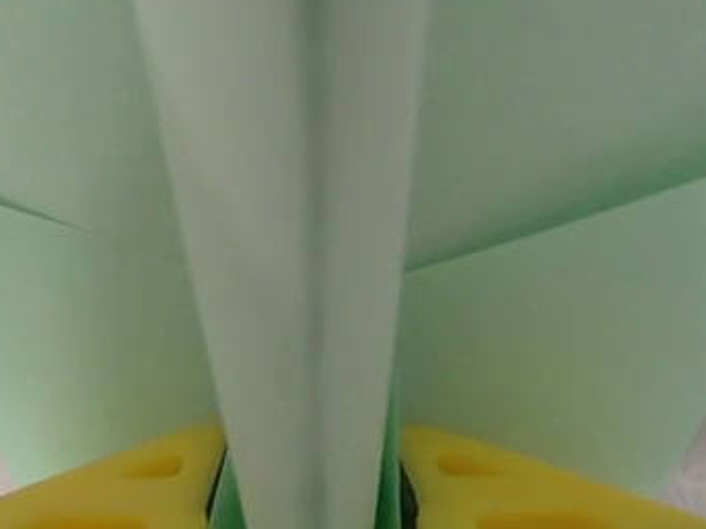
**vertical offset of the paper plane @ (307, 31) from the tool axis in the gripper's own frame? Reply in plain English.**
In the end effector's frame, the vertical correction needed to align with the paper plane @ (307, 31) is 4.8 centimeters up.

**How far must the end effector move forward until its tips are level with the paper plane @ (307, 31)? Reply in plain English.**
The approach depth from the fingertips to the paper plane @ (307, 31) is about 1.0 centimeters.

